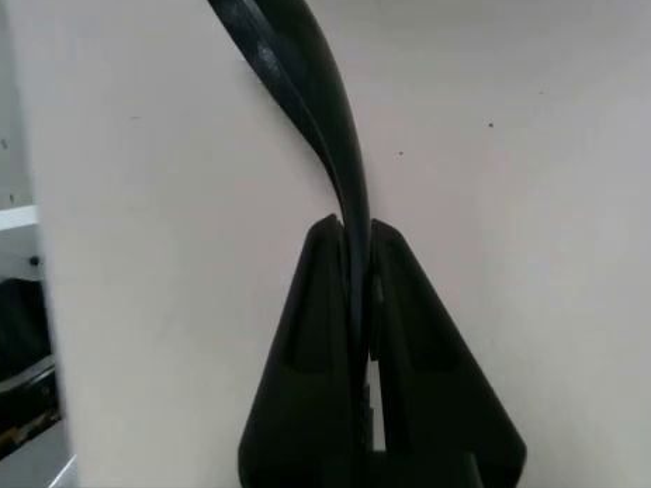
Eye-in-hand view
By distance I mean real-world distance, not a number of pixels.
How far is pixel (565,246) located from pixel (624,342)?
33 mm
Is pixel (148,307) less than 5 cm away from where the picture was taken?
no
